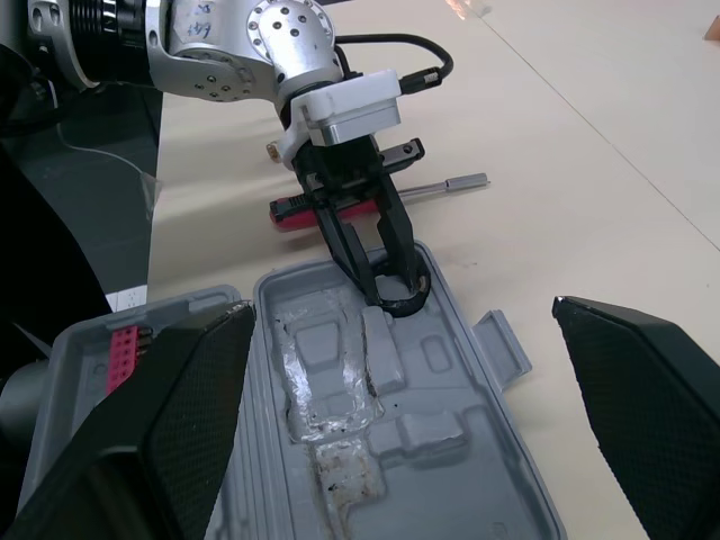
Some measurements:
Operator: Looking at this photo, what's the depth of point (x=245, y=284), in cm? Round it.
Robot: 33 cm
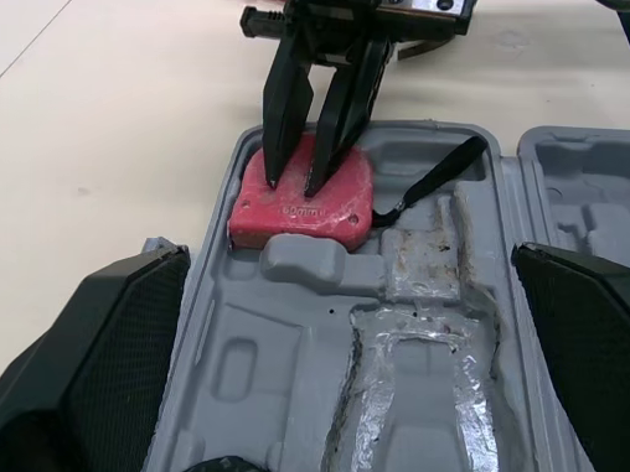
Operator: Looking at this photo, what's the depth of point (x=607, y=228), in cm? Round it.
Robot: 19 cm
